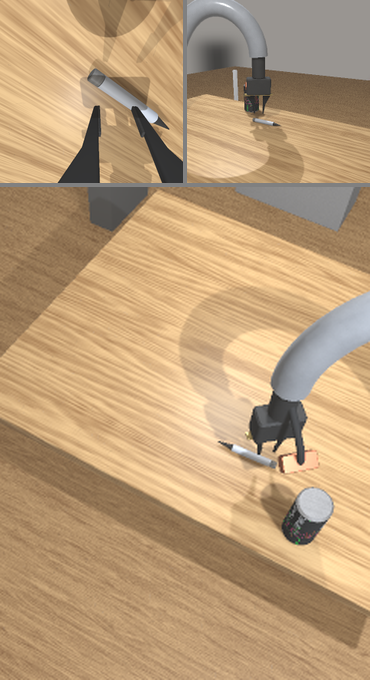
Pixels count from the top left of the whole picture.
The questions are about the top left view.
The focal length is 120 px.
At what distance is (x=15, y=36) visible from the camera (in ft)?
0.371

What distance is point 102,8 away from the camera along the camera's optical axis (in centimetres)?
9.9

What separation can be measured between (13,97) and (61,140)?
0.095 m

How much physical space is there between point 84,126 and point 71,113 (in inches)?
1.15

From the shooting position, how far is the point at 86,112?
15.9 cm

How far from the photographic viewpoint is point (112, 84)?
0.399ft

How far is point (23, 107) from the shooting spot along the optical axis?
0.158 meters

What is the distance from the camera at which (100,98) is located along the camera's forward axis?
0.146 metres

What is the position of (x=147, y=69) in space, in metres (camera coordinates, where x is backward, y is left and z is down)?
(-0.124, -0.057, -0.022)

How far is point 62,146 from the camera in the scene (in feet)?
0.654

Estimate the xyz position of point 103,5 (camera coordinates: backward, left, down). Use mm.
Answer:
(-98, -10, -68)

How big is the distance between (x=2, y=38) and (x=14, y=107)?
0.270ft

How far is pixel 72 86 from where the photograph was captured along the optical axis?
0.138 m
